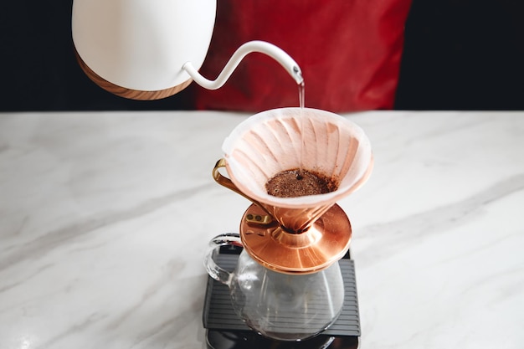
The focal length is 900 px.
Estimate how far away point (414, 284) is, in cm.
87.4
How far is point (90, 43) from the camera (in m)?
0.719
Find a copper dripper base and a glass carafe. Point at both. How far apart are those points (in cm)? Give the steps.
Copper dripper base: at (295, 244), depth ≈ 76.2 cm
Glass carafe: at (279, 295), depth ≈ 80.0 cm
Difference in the image plane ≈ 5.0 cm
Depth difference = 80.0 - 76.2 = 3.8 cm
Straight-line distance = √(difference in the image plane² + depth difference²) = √(5.0² + 3.8²) = 6.3 cm
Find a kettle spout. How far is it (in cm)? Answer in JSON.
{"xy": [239, 57], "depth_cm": 72.0}
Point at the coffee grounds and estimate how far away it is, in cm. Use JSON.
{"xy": [299, 184], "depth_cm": 74.5}
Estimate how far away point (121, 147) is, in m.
1.024
